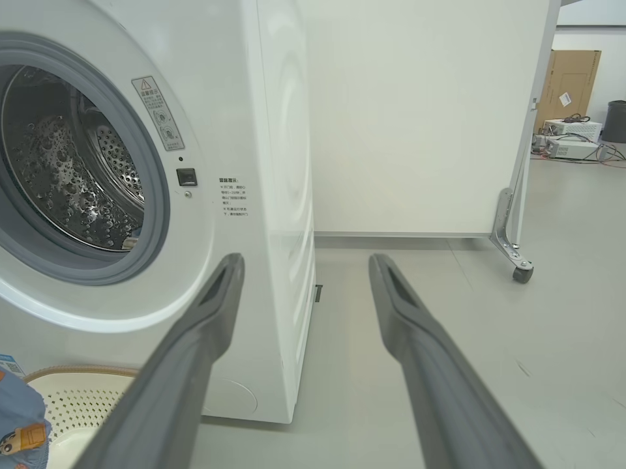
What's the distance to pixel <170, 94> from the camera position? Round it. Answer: 34cm
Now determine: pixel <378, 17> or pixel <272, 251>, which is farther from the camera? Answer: pixel <378, 17>
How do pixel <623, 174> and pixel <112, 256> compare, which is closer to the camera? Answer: pixel <112, 256>
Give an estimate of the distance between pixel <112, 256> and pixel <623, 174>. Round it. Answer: 273cm
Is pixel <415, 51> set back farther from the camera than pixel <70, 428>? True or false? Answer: true
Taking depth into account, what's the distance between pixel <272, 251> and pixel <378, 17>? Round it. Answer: 81cm
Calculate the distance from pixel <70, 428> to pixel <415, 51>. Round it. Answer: 121cm
